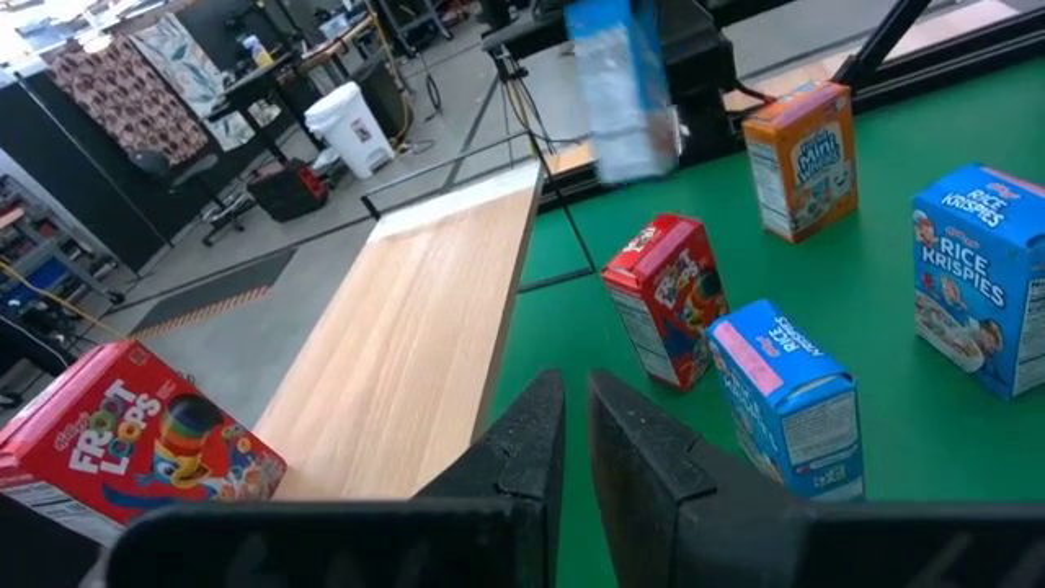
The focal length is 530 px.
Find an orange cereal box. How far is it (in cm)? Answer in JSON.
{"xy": [800, 129], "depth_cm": 43.2}
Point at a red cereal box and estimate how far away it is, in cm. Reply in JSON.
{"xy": [121, 446], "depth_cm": 25.4}
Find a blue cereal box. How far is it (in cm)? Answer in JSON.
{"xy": [977, 219], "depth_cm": 27.6}
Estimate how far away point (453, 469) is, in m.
0.065
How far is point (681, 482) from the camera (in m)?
0.062
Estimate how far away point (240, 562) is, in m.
0.036
